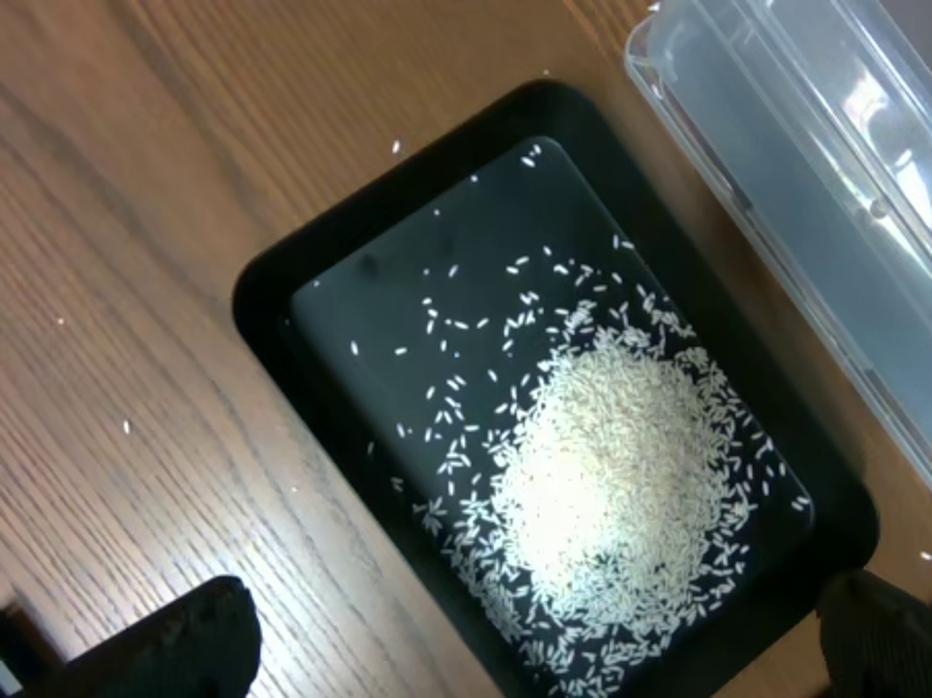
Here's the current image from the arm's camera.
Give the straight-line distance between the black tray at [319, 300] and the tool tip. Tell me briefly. My estimate: 256 millimetres.
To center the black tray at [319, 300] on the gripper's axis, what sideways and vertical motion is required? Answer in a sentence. Shift 103 millimetres to the left and 37 millimetres down.
